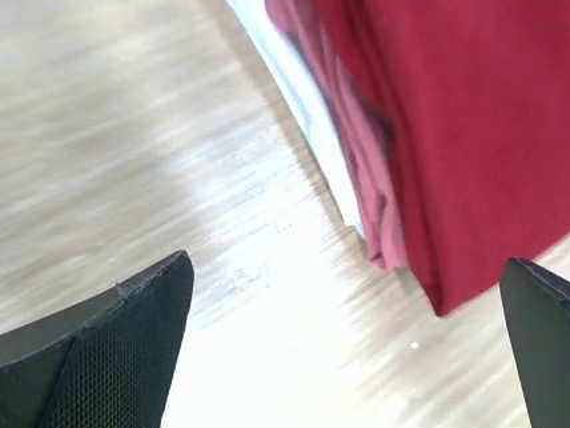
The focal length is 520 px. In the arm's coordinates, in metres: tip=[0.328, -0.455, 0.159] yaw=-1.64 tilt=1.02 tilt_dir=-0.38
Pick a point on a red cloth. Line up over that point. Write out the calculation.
Red cloth: pixel (512, 19)
Where the gripper would land: (234, 257)
Offset right in the image ≈ 0.124 m
Offset up in the image ≈ 0.123 m
Image right, in the arm's axes = (cos(yaw), sin(yaw)) = (cos(-1.64), sin(-1.64)) = (-0.069, -0.998)
Image up, in the arm's axes = (-sin(yaw), cos(yaw)) = (0.998, -0.069)
Move = offset right × image right + offset up × image up = 0.124 × (-0.069, -0.998) + 0.123 × (0.998, -0.069) = (0.114, -0.132) m
New position = tip + move = (0.328, -0.455) + (0.114, -0.132) = (0.442, -0.587) m
Distance to move = √(0.114² + (-0.132)²) = 0.174 m
Already lined up (within 0.02 m)? 0.174 ≥ 0.02, so no
